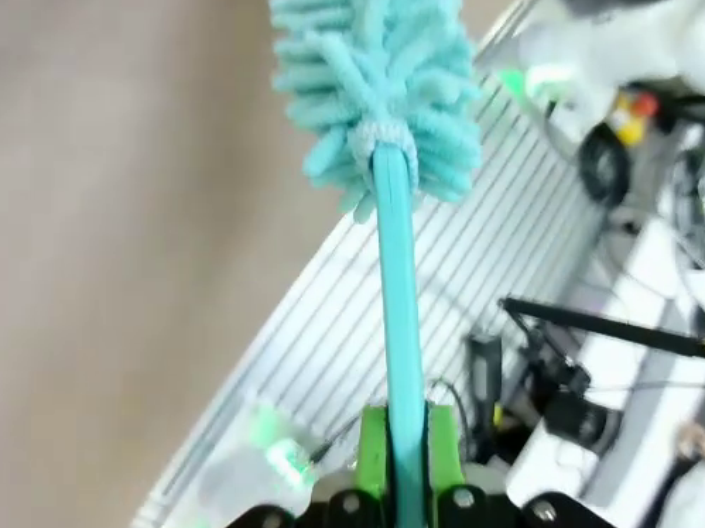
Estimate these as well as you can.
**Question:** Estimate the camera's range to the spot at pixel (505, 38).
**Answer:** 75.0cm

**Question:** camera distance: the spot at pixel (141, 305) less than the spot at pixel (646, 69)? True or false?
**Answer:** True

**Question:** How far back is the spot at pixel (55, 329) relative to the spot at pixel (366, 108), as seen by the camera?
**Answer:** 23.3cm

**Question:** What depth would a depth sensor at the camera report for the spot at pixel (161, 524)?
**Answer:** 56.0cm

**Question:** What is the distance between the camera and the spot at pixel (629, 119)?
**Answer:** 82.3cm

**Question:** Taking depth into account, what's the distance between the spot at pixel (161, 524) and the spot at pixel (366, 108)?
**Answer:** 61.4cm

